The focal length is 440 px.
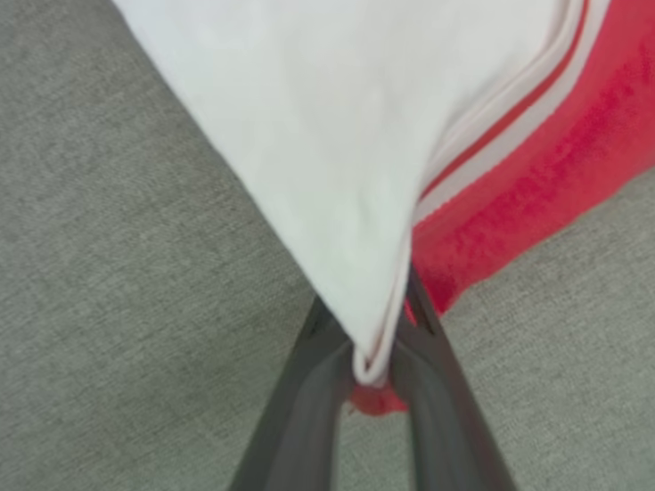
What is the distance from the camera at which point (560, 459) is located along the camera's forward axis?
0.137m

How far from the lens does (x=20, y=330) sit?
0.122 m

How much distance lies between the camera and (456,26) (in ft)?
0.357

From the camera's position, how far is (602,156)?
11.5 centimetres

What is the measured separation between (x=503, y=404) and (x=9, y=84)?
0.163 metres

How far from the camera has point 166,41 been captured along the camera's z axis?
0.111 meters

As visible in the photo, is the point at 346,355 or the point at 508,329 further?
the point at 508,329

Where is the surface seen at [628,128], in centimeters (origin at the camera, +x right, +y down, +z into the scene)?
(8.4, -3.3, 11.4)

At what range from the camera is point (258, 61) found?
11.0cm

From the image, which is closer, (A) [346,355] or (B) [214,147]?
(A) [346,355]

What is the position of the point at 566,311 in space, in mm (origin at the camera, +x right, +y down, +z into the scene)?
(72, 20, 125)

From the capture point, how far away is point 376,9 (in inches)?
4.30

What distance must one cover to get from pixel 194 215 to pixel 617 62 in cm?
12.1

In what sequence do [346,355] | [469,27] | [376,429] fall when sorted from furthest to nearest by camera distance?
[376,429]
[469,27]
[346,355]

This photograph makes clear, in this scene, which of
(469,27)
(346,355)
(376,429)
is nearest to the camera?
(346,355)

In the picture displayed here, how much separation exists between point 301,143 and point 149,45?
4.5 cm

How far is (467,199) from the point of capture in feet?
0.381

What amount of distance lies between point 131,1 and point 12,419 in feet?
0.391

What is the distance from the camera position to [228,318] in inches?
4.79

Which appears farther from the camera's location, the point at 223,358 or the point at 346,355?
the point at 223,358

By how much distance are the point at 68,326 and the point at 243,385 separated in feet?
0.165

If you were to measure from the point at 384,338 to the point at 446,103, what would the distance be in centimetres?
6.3

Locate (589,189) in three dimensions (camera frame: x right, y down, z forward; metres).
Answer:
(0.074, -0.016, 0.117)
